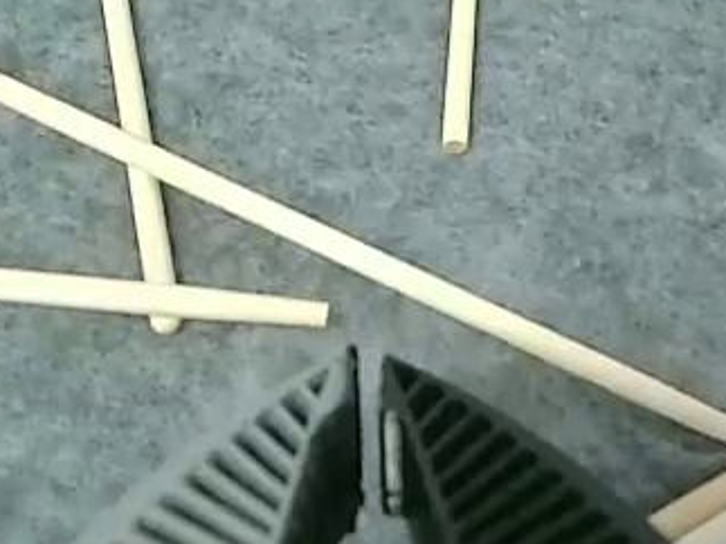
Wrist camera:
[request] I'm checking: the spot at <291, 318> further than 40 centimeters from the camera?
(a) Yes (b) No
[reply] (b)
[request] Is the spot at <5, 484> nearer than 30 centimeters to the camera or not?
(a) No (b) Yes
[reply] (b)
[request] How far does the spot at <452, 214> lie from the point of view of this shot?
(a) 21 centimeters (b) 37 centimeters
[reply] (a)
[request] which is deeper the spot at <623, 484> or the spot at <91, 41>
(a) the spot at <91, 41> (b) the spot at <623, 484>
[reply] (a)
